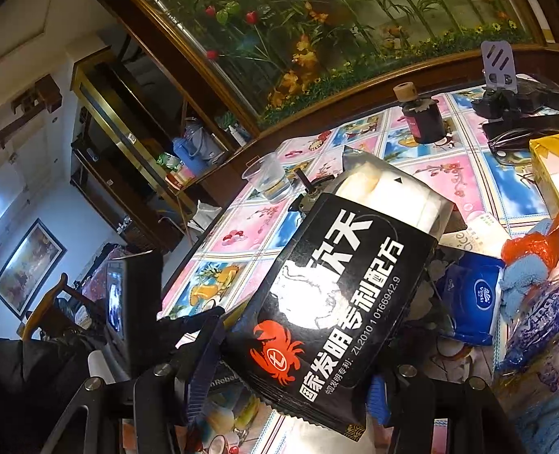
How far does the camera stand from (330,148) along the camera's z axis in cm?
52.8

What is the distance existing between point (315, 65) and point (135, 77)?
2037mm

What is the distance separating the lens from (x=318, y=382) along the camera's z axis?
0.256ft

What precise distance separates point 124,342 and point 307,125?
140.9 centimetres

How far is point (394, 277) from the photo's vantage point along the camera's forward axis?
8.1 cm

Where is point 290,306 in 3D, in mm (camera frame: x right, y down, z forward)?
(4, 29, 90)

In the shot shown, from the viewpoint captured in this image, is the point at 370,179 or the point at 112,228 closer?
the point at 370,179

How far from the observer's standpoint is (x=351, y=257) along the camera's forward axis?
88mm

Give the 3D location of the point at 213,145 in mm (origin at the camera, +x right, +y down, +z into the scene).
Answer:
(-489, -615, 1757)

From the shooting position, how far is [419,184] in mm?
94

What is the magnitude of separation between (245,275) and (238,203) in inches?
9.74

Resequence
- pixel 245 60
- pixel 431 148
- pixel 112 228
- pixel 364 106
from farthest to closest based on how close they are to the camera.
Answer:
pixel 112 228, pixel 245 60, pixel 364 106, pixel 431 148

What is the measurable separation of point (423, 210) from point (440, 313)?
0.226ft

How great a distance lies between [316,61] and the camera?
1.119 meters

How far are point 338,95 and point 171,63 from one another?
118.0 centimetres

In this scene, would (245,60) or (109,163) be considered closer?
(245,60)

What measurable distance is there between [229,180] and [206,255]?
52.72 inches

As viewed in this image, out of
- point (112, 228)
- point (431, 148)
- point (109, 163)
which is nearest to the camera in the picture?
point (431, 148)

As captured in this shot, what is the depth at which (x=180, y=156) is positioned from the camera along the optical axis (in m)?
1.826

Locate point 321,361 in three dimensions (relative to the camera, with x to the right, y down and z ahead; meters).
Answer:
(0.015, 0.048, 0.080)

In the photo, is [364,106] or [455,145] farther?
[364,106]

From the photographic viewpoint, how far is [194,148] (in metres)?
1.741

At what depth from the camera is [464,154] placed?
0.804 ft
